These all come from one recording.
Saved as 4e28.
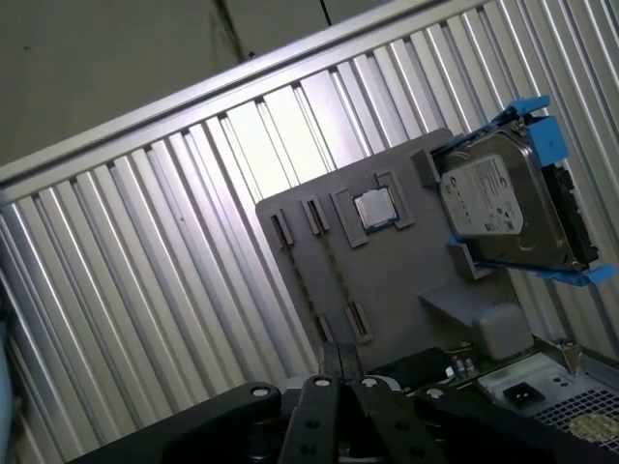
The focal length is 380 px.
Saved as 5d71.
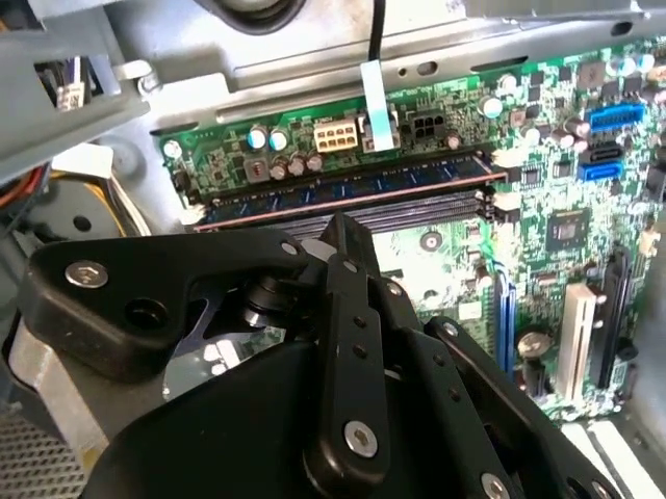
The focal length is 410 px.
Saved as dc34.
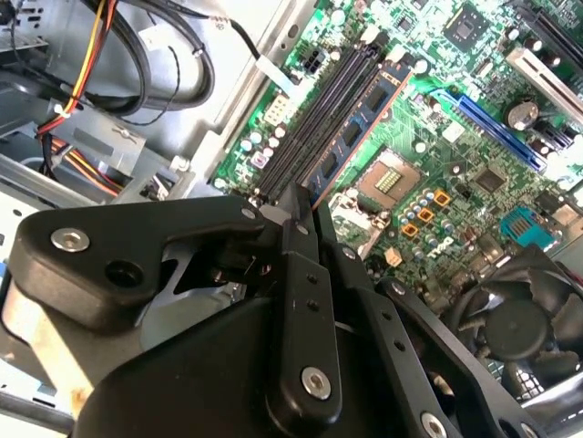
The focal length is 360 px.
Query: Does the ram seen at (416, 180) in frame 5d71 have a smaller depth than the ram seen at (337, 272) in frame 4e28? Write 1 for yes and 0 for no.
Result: 1
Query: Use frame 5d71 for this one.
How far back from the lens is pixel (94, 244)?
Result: About 0.076 metres.
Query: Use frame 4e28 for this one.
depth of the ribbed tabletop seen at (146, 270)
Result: About 0.374 metres.
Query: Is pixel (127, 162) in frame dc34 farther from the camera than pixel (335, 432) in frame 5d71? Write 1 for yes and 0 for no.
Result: 1
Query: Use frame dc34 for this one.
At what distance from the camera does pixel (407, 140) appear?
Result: About 0.271 metres.
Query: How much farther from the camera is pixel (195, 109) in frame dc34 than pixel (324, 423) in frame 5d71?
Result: 0.216 metres.
